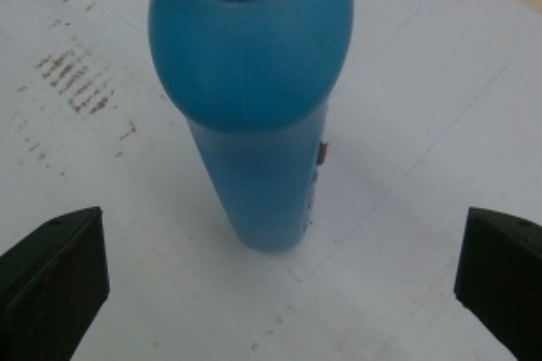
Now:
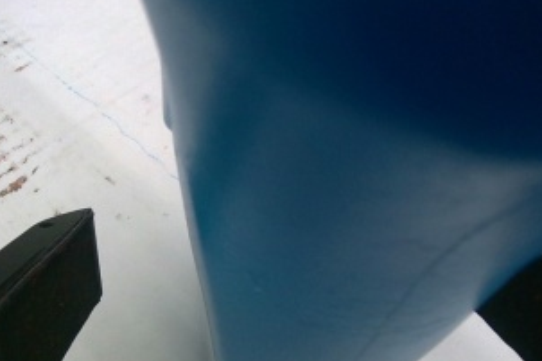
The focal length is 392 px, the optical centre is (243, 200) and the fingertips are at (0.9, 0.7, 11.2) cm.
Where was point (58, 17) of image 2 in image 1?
out of view
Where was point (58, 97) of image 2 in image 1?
[120, 32]
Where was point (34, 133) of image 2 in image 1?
[107, 63]
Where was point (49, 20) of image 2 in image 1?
out of view
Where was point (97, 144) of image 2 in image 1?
[152, 70]
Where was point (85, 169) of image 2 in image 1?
[145, 90]
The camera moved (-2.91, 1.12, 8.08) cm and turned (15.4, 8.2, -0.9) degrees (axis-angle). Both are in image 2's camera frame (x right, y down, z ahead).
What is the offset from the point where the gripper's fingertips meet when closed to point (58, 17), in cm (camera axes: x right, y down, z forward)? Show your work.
Same point in image 1: out of view, so can't triangulate
Depth by eye ≈ 27.8 cm
Right of the camera ≈ -13.3 cm
Down from the camera ≈ -13.2 cm
From the fingertips = (right, down, depth) - fingertips = (-13.3, -13.2, 27.8) - (0.9, 0.7, 11.2) = (-14.2, -13.9, 16.6) cm
Between the fingers? no
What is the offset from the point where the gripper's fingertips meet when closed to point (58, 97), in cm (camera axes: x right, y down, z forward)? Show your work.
Same point in image 1: (120, 32)
Lens distortion: small
Without the rotation = (120, 32) rotated by (-15.4, -8.2, 0.9) degrees = (69, 139)
Disparity in y = 139 - 97 = 42 px
Pixels from centre = 139 - 200 = -61 px
Depth = (focal length * move down - pixels from centre * move ahead) / disparity = (392 * 1.12 - (-61) * 8.08) / 42 = (439.04 - (-492.88)) / 42 = 931.92 / 42 = 22.2 cm
Right of the camera = (x - centre x) * depth / focal length = (58 - 243) * 22.2 / 392 = -10.5 cm
Down from the camera = (y - centre y) * depth / focal length = (97 - 200) * 22.2 / 392 = -5.8 cm
From the fingertips = (right, down, depth) - fingertips = (-10.5, -5.8, 22.2) - (0.9, 0.7, 11.2) = (-11.4, -6.5, 11.0) cm
Between the fingers? no
